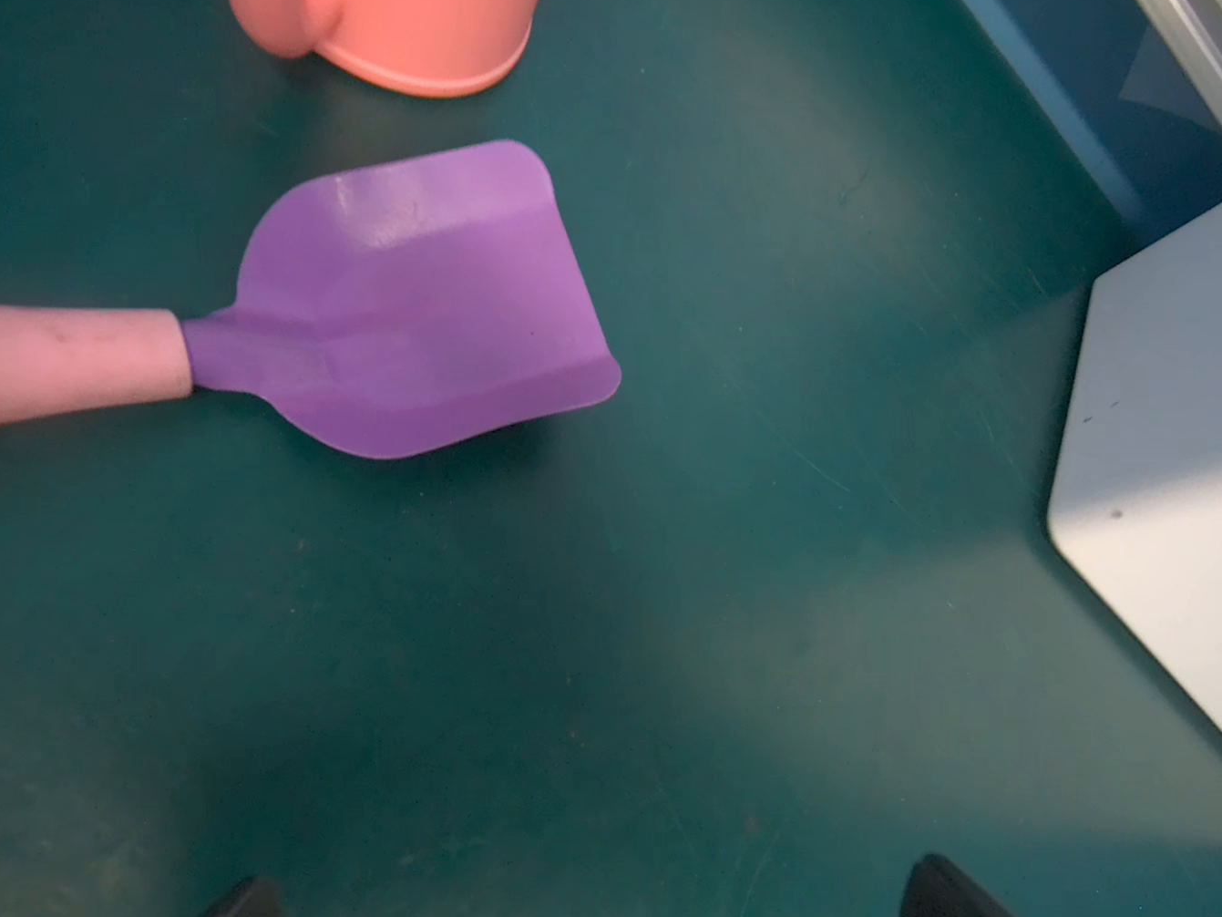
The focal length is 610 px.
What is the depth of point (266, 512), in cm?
14.0
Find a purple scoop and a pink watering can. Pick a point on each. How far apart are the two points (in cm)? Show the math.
Purple scoop: at (409, 327), depth ≈ 15.2 cm
Pink watering can: at (415, 13), depth ≈ 15.8 cm
Gap across the image ≈ 7.8 cm
Depth gap = 15.8 - 15.2 = 0.6 cm
Total distance = sqrt(gap across the image^2 + depth gap^2) = sqrt(7.8^2 + 0.6^2) = 7.8 cm
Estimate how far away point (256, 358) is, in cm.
13.7
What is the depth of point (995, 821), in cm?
22.1
